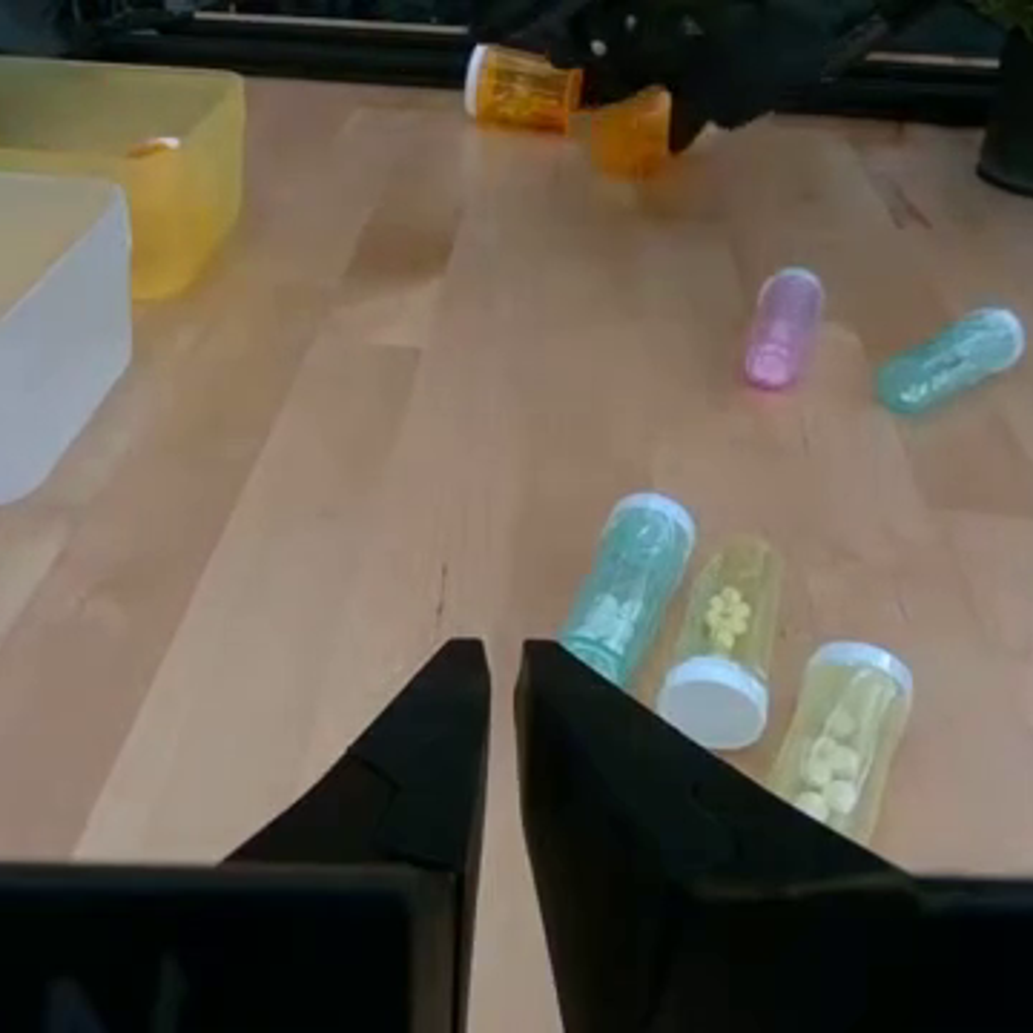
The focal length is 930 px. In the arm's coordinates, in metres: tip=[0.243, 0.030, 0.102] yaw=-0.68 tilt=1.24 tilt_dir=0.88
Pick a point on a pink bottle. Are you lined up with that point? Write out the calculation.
Pink bottle: pixel (787, 317)
Spot straight below the gripper: below the picture
Offset right in the picture: about 0.150 m
Offset up in the picture: about 0.287 m
Picture right, in the arm's axes = (cos(yaw), sin(yaw)) = (cos(-0.68), sin(-0.68)) = (0.778, -0.629)
Picture up, in the arm's axes = (-sin(yaw), cos(yaw)) = (0.629, 0.778)
Move = offset right * picture right + offset up * picture up = 0.150 * (0.778, -0.629) + 0.287 * (0.629, 0.778) = (0.297, 0.129) m
Goal = tip + move = (0.243, 0.030) + (0.297, 0.129) = (0.540, 0.159) m
Length of the move = sqrt(0.297^2 + 0.129^2) = 0.324 m
Lined up (within 0.02 m)? 0.324 >= 0.02, so no
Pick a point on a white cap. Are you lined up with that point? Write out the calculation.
White cap: pixel (710, 698)
Spot straight below the gripper: below the picture
Offset right in the picture: about 0.070 m
Offset up in the picture: about 0.086 m
Picture right, in the arm's axes = (cos(yaw), sin(yaw)) = (cos(-0.68), sin(-0.68)) = (0.778, -0.629)
Picture up, in the arm's axes = (-sin(yaw), cos(yaw)) = (0.629, 0.778)
Move = offset right * picture right + offset up * picture up = 0.070 * (0.778, -0.629) + 0.086 * (0.629, 0.778) = (0.109, 0.023) m
Goal = tip + move = (0.243, 0.030) + (0.109, 0.023) = (0.352, 0.053) m
Length of the move = sqrt(0.109^2 + 0.023^2) = 0.111 m
Lined up (within 0.02 m)? 0.111 >= 0.02, so no
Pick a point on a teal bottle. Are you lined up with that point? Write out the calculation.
Teal bottle: pixel (928, 374)
Spot straight below the gripper: below the picture
Offset right in the picture: about 0.201 m
Offset up in the picture: about 0.257 m
Picture right, in the arm's axes = (cos(yaw), sin(yaw)) = (cos(-0.68), sin(-0.68)) = (0.778, -0.629)
Picture up, in the arm's axes = (-sin(yaw), cos(yaw)) = (0.629, 0.778)
Move = offset right * picture right + offset up * picture up = 0.201 * (0.778, -0.629) + 0.257 * (0.629, 0.778) = (0.318, 0.074) m
Goal = tip + move = (0.243, 0.030) + (0.318, 0.074) = (0.561, 0.104) m
Length of the move = sqrt(0.318^2 + 0.074^2) = 0.326 m
Lined up (within 0.02 m)? 0.326 >= 0.02, so no
